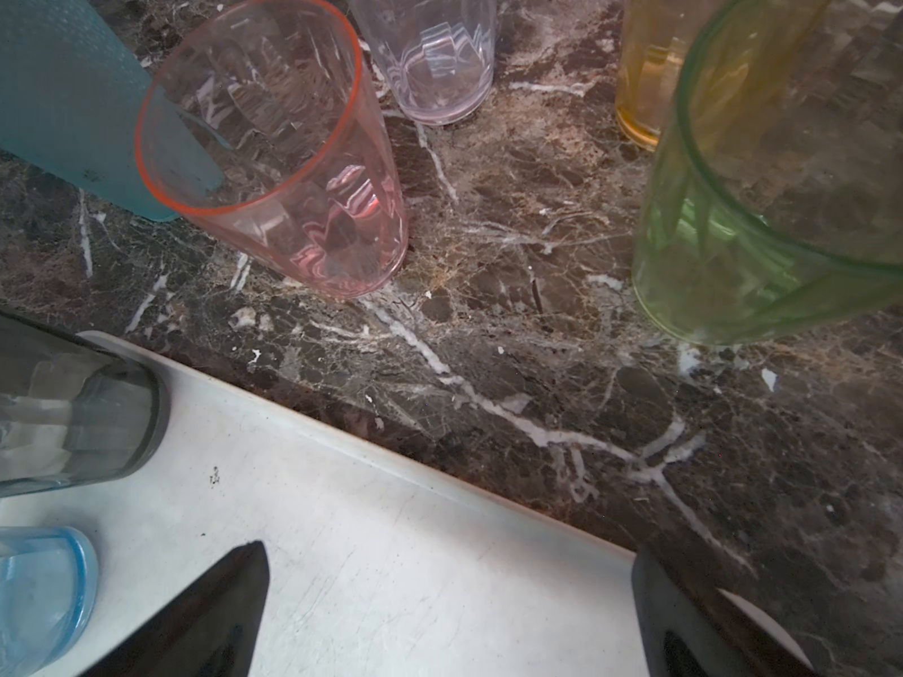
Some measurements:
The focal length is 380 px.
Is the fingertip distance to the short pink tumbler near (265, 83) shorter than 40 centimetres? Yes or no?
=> Yes
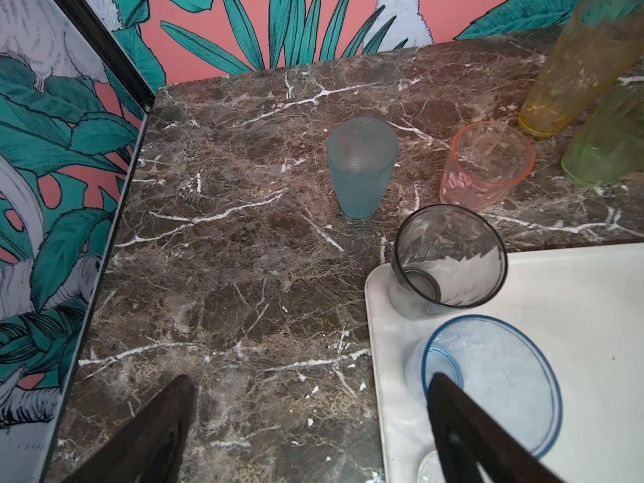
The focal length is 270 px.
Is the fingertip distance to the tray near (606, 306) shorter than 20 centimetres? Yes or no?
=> No
